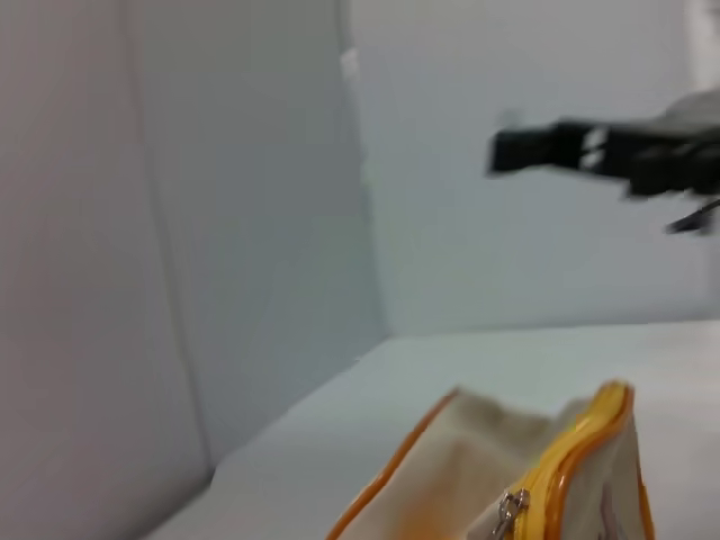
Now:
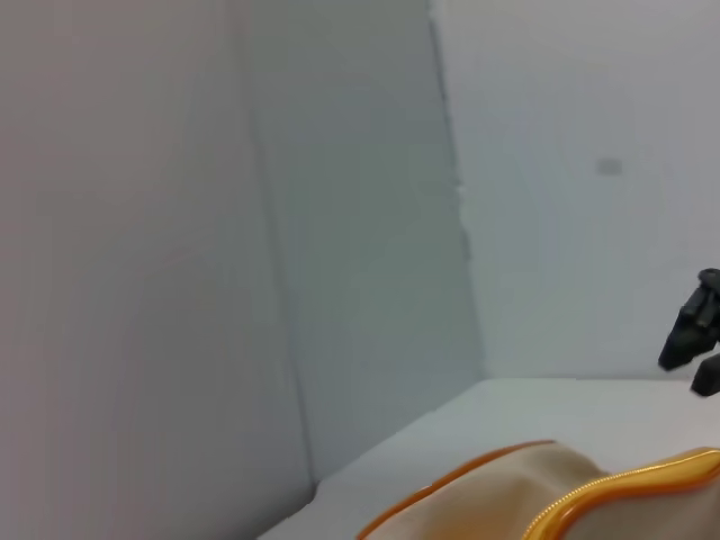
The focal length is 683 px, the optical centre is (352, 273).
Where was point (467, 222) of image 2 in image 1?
[362, 179]
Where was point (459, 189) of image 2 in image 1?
[352, 145]
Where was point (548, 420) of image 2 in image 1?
[450, 377]
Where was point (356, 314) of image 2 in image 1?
[248, 283]
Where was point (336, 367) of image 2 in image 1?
[230, 341]
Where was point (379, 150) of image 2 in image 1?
[264, 105]
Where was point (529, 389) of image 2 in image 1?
[430, 346]
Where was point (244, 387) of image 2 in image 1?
[125, 373]
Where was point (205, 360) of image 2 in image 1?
[75, 348]
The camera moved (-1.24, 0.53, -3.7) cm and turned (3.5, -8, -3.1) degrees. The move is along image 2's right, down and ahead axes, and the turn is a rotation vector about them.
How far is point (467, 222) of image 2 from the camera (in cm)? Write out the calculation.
Match in image 1: (362, 179)
Lens distortion: small
Corrected for the turn = (362, 179) rotated by (-3.5, 8, 3.1) degrees = (462, 224)
Shift in x = 462 - 467 = -5 px, too small to triangulate
Estimated depth ≈ 95.6 cm
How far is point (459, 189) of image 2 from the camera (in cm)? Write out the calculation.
Match in image 1: (352, 145)
Lens distortion: small
Corrected for the turn = (352, 145) rotated by (-3.5, 8, 3.1) degrees = (453, 189)
Shift in x = 453 - 459 = -6 px, too small to triangulate
Estimated depth ≈ 95.5 cm
